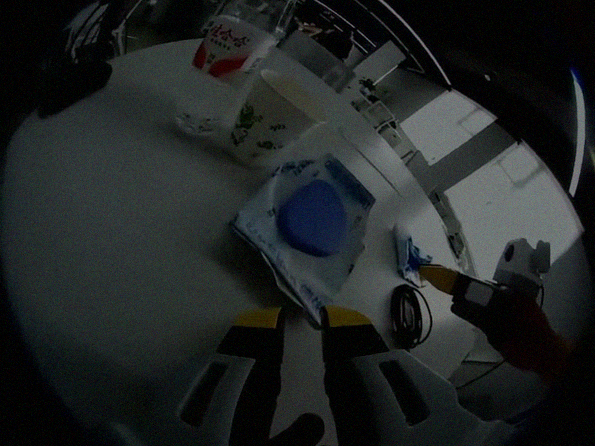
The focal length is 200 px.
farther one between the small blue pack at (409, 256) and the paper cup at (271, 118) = small blue pack
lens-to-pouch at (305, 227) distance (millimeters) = 179
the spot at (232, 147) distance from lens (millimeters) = 164
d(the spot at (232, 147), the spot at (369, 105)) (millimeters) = 3433
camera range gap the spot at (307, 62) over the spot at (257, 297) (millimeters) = 653
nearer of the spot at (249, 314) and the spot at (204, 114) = spot at (249, 314)
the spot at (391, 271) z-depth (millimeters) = 279
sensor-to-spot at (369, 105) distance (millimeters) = 2773
